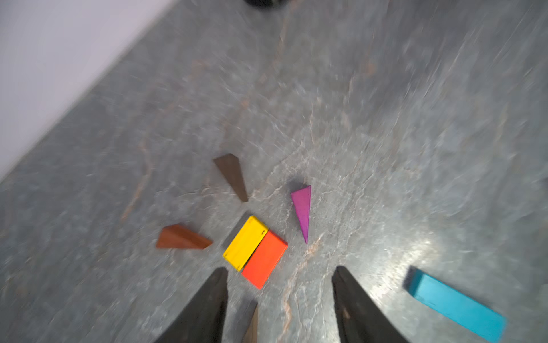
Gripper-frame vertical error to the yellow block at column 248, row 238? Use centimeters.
9.6 cm down
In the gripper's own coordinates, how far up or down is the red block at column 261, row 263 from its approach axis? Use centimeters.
11.7 cm down
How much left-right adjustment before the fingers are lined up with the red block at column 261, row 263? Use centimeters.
1.8 cm left
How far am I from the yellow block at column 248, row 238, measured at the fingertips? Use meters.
About 0.156 m
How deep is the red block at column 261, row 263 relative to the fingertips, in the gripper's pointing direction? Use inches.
About 4.0 in
